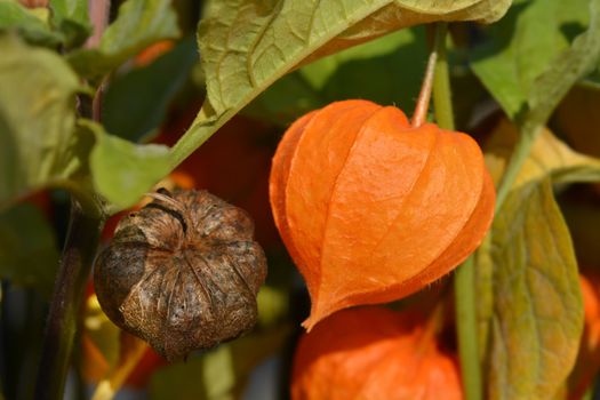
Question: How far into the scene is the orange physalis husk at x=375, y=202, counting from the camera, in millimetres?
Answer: The orange physalis husk at x=375, y=202 sits about 354 mm away.

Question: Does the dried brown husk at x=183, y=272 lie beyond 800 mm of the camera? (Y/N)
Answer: N

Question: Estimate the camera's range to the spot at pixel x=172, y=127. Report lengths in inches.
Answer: It's about 20.7 in away.

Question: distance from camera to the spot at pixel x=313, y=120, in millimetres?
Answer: The depth is 367 mm.

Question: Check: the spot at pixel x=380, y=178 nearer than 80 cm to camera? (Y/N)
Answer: Y

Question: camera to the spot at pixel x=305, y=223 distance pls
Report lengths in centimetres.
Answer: Roughly 36.1 cm.

